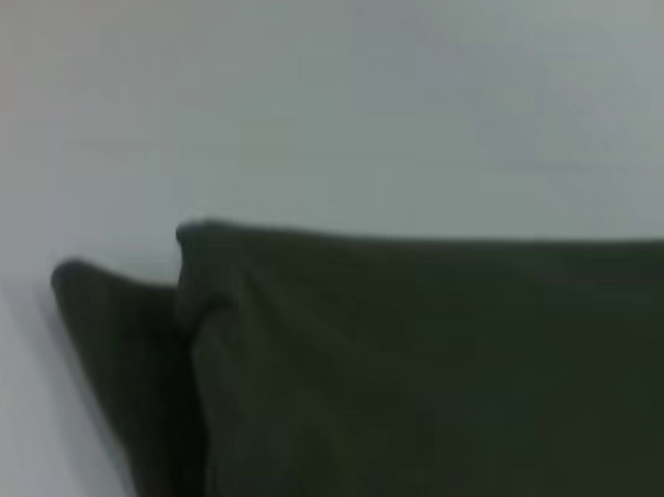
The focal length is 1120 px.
Along the viewing direction, how far away is the surface at [12, 137]? Measure in mm. No need to be exact. Number only.
377
Looking at this photo, what's the depth of the surface at [457, 124]? Measure in mm. No need to be exact. Number only.
497
what is the distance from camera to the surface at [291, 32] minus the distance to the surface at [145, 331]
Measure in mm. No need to be exact. Number only.
202
Please compare the surface at [472, 401] and the surface at [383, 254] and say which is nearer to the camera.
surface at [472, 401]
